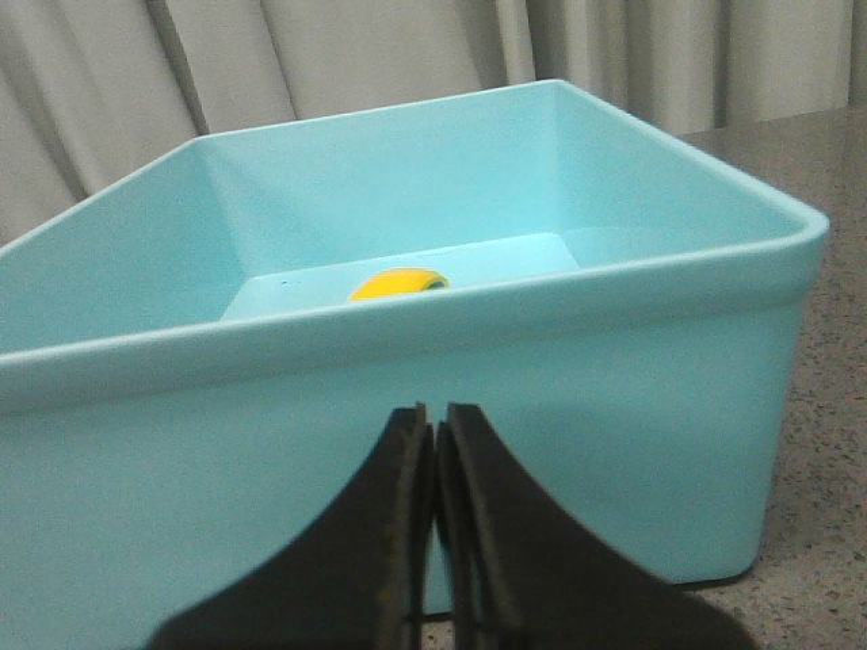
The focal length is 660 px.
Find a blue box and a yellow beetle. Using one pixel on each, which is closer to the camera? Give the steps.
Blue box: at (569, 408), depth: about 15.2 cm
Yellow beetle: at (400, 283), depth: about 30.5 cm
Depths: 15.2 < 30.5
Closer to the camera: blue box
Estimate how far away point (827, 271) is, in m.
0.343
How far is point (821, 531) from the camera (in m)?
0.193
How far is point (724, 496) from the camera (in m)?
0.164
